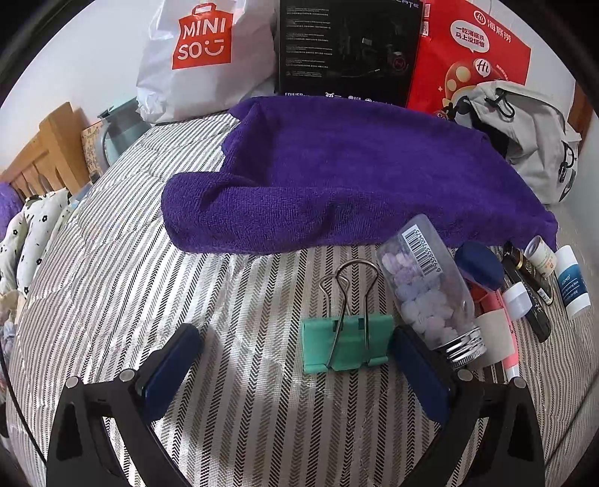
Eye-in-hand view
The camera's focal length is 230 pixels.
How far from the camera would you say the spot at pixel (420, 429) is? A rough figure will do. About 8 cm
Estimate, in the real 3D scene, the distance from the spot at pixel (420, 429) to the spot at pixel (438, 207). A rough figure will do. About 12 cm
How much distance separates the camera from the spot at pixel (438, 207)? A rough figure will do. About 12 cm
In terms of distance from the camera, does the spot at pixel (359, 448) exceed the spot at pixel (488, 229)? No
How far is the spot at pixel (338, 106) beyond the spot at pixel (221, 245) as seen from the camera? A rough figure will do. About 11 cm
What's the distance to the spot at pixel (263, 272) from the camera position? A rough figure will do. About 13 cm
